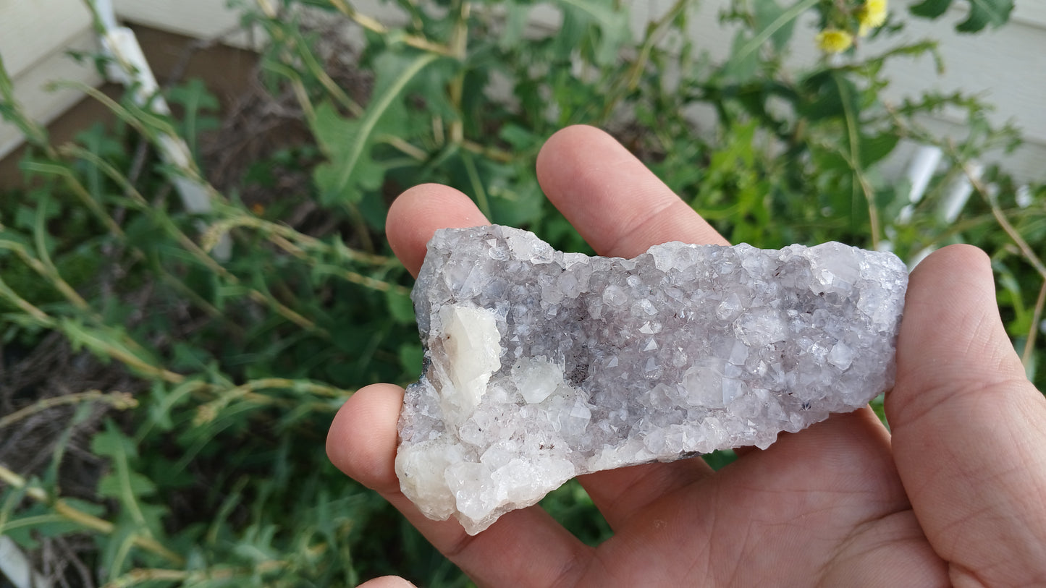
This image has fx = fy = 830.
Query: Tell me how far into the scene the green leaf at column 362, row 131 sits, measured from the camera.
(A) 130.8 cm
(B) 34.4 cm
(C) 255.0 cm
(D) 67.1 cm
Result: B
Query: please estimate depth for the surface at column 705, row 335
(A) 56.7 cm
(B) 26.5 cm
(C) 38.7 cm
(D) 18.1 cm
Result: B
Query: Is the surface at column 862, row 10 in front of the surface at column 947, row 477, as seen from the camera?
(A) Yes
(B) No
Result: B
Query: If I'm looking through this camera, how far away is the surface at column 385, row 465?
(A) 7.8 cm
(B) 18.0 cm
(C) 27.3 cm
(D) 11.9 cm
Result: C
